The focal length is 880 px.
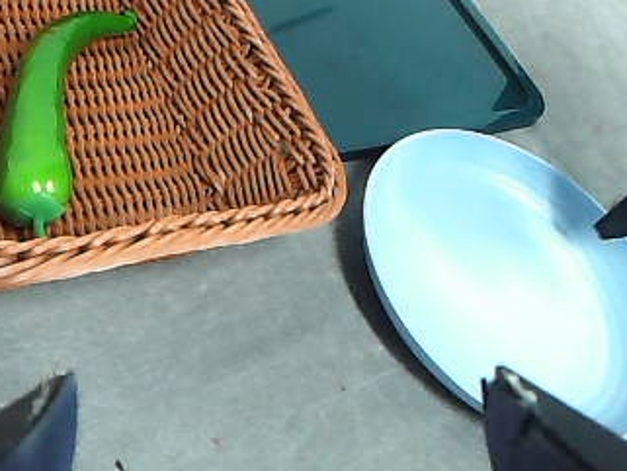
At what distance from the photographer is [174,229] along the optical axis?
0.345 metres

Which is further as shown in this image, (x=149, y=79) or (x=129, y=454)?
(x=149, y=79)

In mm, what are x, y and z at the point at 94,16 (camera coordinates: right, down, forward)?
(-110, -110, 441)

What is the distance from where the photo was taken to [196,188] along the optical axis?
1.428 ft

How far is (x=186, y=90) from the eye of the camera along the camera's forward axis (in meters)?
0.457

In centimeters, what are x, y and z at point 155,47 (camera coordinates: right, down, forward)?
(-8.5, -10.1, 47.1)

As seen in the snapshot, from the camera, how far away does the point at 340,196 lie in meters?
0.404

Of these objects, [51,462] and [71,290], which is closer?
[51,462]

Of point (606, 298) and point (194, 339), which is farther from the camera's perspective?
point (606, 298)

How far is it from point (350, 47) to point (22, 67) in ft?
0.794

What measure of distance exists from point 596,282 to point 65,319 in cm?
32.0

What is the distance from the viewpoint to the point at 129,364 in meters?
0.377

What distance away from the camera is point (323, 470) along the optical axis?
38.9 cm

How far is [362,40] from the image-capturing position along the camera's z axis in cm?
58.8

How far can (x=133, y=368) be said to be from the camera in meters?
0.376

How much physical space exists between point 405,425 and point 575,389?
109 mm

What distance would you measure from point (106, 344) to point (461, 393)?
0.172m

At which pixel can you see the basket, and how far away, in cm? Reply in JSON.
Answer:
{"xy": [260, 208], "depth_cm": 37.1}

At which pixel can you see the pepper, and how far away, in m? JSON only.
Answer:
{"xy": [43, 116], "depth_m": 0.375}
